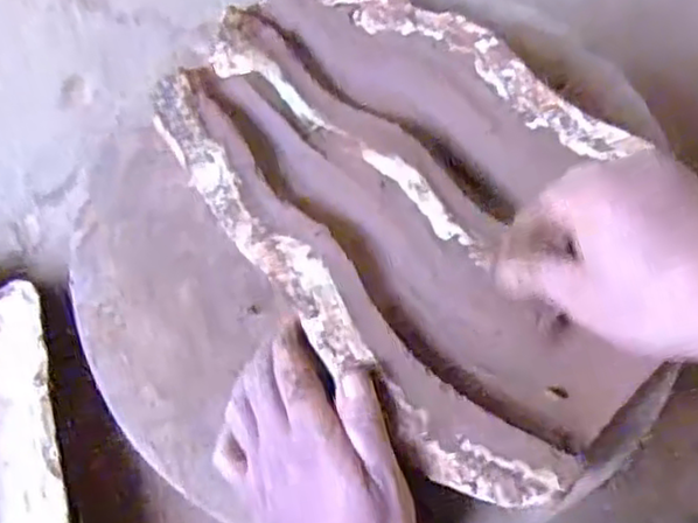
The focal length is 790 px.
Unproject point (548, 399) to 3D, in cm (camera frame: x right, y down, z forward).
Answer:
(11.4, 7.9, 44.6)

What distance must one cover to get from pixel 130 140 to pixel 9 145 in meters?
0.365

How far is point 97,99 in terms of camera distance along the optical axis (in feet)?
2.777

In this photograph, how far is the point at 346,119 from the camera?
1.625 ft

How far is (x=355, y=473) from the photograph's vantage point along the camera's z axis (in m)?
0.404

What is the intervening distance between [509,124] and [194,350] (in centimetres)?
23.7

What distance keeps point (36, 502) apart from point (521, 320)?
18.76 inches

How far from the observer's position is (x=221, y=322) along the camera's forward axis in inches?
19.37

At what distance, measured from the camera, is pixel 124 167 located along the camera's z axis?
524mm

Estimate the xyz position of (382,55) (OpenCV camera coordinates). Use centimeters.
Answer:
(2.1, -13.1, 51.2)

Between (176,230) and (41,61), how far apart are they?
0.458 m

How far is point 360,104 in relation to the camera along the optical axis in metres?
0.511

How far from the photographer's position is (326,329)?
1.450 ft

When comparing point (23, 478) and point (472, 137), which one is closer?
point (472, 137)

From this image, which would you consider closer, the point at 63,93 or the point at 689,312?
the point at 689,312

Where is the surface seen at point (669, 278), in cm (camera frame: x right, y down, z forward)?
(14.3, 0.8, 34.9)

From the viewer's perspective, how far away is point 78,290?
50.4cm

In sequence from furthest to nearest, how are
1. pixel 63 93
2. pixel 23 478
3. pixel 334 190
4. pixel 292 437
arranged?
pixel 63 93 → pixel 23 478 → pixel 334 190 → pixel 292 437

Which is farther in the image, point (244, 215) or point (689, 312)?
point (244, 215)

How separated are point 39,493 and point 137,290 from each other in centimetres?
29.4

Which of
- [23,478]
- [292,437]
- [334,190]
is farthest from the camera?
[23,478]

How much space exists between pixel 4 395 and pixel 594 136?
22.10 inches

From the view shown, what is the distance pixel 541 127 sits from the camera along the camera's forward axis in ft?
1.558
